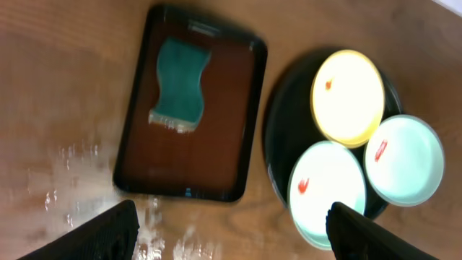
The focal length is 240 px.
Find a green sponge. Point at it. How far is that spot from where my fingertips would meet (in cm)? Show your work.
Where the fingertips would meet: at (230, 213), depth: about 9.5 cm
Green sponge: at (183, 58), depth: about 34.0 cm
Ahead = object depth - fingertip depth = 34.0 - 9.5 = 24.5 cm
Right of the fingertips: about -7.0 cm
Down from the fingertips: about -13.8 cm
Straight-line distance = sqrt(ahead^2 + right^2 + down^2) = sqrt(24.5^2 + (-7.0)^2 + (-13.8)^2) = 29.0 cm
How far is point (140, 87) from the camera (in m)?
0.345
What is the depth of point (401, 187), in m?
0.508
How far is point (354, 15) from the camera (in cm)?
50.2
